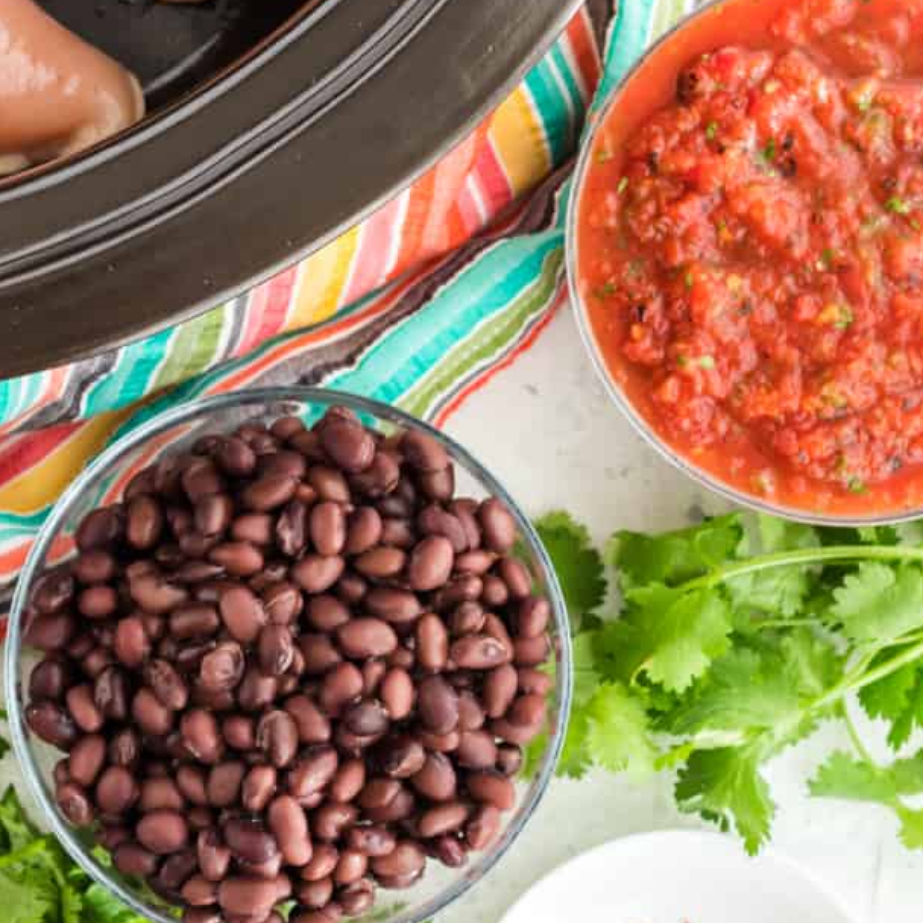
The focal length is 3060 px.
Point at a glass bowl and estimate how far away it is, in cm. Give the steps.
Pixel: (105, 492)
Opposite edges: (69, 488), (506, 852)
Size in pixels = √((506 - 69)² + (852 - 488)²) = 569 px
Actual size ≈ 13.5 cm
Depth = focal length · actual size / size in pixels = 3060 · 13.5 / 569 = 72.6 cm
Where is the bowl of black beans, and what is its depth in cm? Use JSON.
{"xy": [287, 673], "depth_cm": 70.1}
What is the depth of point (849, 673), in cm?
73.8
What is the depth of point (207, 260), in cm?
61.0
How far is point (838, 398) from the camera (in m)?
0.697
